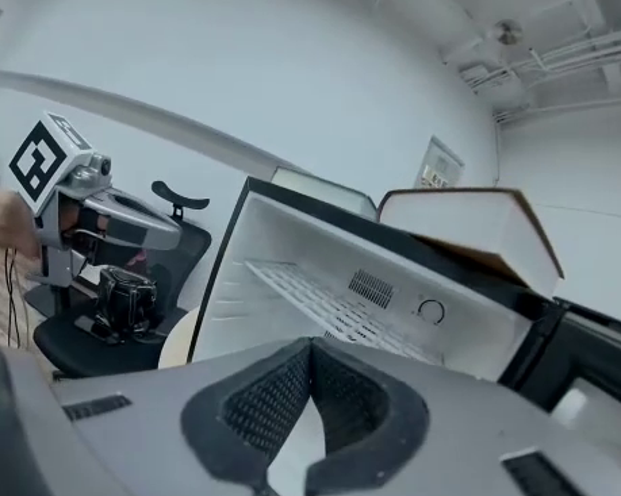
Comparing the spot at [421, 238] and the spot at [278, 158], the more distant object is the spot at [278, 158].
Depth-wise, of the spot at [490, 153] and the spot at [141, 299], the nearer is the spot at [141, 299].
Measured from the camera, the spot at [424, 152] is 54.2 inches away.
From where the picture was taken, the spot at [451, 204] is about 5.5 inches away.
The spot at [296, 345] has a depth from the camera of 4.0 inches.
